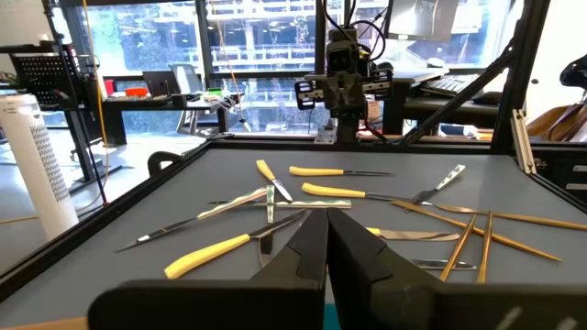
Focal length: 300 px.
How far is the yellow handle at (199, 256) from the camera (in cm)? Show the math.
True span ≈ 10.5 cm
Edges: (166, 274), (245, 233)
Span in the image = √((245 - 166)² + (274 - 233)²) = 89 px
Depth = focal length × true span / span in the image = 300 × 10.5 / 89 = 35.4 cm
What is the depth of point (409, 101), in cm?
105.8
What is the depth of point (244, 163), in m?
0.678
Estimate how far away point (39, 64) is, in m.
1.926
